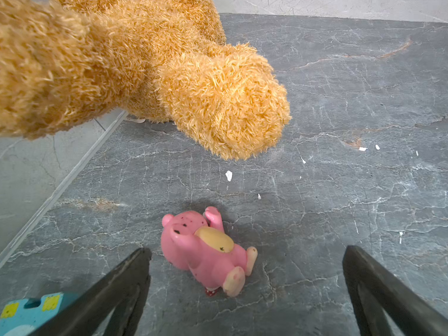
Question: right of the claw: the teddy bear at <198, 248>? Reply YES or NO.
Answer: NO

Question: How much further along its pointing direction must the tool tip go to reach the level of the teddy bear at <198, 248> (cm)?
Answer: About 1.7 cm.

